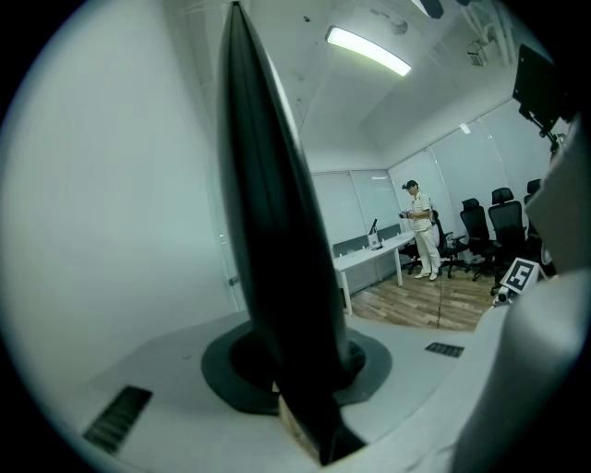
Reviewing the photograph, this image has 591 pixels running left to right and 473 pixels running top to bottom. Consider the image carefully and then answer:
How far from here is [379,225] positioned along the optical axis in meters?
2.554

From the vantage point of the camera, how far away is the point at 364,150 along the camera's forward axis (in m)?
2.576

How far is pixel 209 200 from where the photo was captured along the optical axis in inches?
47.43

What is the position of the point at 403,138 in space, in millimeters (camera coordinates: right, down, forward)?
(2199, -1975, 2057)

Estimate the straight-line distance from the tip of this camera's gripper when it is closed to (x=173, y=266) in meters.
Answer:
0.742

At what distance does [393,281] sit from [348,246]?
1125 mm

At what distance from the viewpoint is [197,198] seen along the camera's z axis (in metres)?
0.954

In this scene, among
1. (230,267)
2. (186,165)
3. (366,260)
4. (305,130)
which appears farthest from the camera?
(305,130)

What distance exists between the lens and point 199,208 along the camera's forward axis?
0.980 m

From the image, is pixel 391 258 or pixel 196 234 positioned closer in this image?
pixel 196 234

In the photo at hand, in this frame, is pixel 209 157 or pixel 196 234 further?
pixel 209 157

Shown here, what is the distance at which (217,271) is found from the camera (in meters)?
1.046

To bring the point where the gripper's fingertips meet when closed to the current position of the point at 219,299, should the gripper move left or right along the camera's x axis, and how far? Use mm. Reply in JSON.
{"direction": "left", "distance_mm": 579}

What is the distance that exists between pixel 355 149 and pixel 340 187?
1.050 meters

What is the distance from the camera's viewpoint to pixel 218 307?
0.874 m

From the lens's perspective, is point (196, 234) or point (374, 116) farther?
point (374, 116)

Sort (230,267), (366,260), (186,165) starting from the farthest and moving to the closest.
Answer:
(366,260) > (230,267) > (186,165)

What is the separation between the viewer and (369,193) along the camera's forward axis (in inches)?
100.10

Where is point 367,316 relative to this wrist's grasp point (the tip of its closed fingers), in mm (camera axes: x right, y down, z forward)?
(960, 1028, 1457)

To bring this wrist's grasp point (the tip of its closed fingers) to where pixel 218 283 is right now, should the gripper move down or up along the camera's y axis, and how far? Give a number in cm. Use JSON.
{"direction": "down", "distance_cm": 33.2}

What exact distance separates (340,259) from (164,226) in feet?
7.174

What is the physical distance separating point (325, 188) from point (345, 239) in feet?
3.149

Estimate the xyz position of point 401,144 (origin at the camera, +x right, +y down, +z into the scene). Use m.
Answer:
(2.200, -1.877, 2.159)

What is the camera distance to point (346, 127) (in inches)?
98.91

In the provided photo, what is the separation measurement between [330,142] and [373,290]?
9.485ft

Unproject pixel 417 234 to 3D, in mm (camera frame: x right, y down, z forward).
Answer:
(1994, -14, 1827)

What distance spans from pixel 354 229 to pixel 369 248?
444 mm
